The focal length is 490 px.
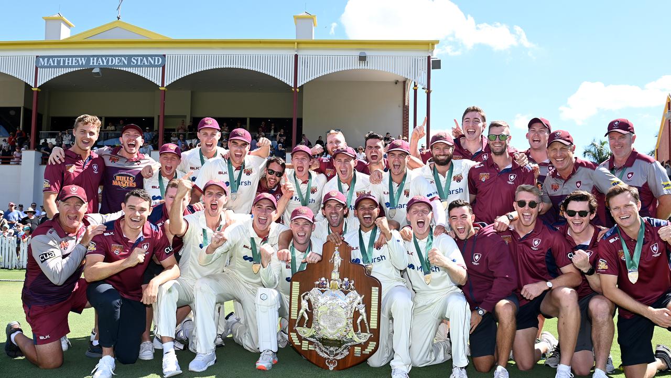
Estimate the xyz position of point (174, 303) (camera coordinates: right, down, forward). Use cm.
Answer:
(-162, 115, 500)

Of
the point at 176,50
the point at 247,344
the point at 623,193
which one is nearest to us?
the point at 623,193

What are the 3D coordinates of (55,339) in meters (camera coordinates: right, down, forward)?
(-2.78, 1.49, 4.90)

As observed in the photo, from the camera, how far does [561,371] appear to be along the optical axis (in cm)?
447

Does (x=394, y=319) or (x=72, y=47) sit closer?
(x=394, y=319)

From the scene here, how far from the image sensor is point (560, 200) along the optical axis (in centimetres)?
571

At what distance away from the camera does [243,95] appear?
25281mm

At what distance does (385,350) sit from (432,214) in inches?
59.1

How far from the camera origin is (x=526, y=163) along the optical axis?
5.86 metres

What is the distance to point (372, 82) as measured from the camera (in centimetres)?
2309

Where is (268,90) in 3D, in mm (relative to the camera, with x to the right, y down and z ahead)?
(-3383, -4937, 24812)

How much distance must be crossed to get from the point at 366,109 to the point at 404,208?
57.2ft

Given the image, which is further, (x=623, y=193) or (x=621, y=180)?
(x=621, y=180)

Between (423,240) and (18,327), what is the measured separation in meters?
4.40

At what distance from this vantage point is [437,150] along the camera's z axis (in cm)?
612

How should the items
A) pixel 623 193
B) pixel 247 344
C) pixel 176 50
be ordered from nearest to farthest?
pixel 623 193
pixel 247 344
pixel 176 50

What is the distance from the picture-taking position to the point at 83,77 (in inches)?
901

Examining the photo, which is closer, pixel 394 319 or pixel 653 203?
pixel 394 319

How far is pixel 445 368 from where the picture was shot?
5039 millimetres

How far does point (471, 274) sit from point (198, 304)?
2838 millimetres

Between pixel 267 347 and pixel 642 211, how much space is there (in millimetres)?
4402

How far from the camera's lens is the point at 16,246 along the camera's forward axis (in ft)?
44.7

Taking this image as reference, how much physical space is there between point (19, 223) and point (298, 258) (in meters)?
14.1
